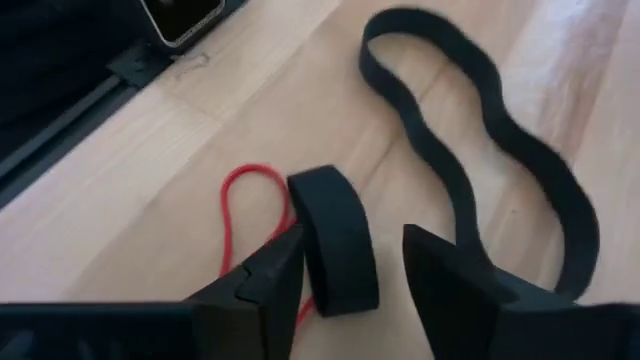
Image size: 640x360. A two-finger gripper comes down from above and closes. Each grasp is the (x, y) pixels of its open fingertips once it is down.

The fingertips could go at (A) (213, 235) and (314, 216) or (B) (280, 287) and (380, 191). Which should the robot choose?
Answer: B

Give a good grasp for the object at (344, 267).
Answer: [[271, 251], [394, 219]]

